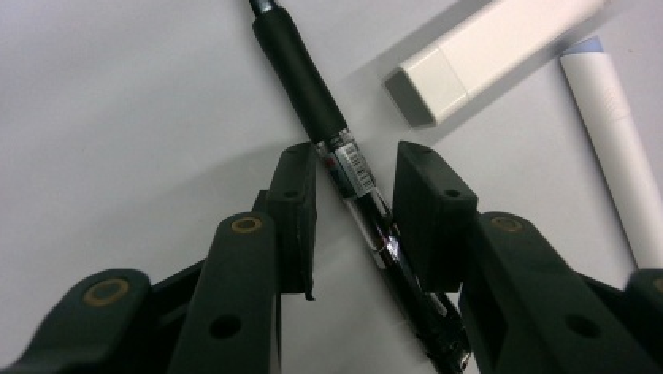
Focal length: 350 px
The surface at (10, 138) vs the surface at (535, 236): is the first one farther from the camera? Write 1 for yes and 0 for no. 1
in the picture how much farther away the surface at (544, 64) is than the black pen at (302, 68)
[inches] Use a full sentence. Subtracting the depth of the black pen at (302, 68) from that of the surface at (544, 64) gives 1.0 inches.
Guess how far the surface at (168, 65) is from the lens. [inches] Use a full sentence. In this image, the depth of the surface at (168, 65) is roughly 3.8 inches.
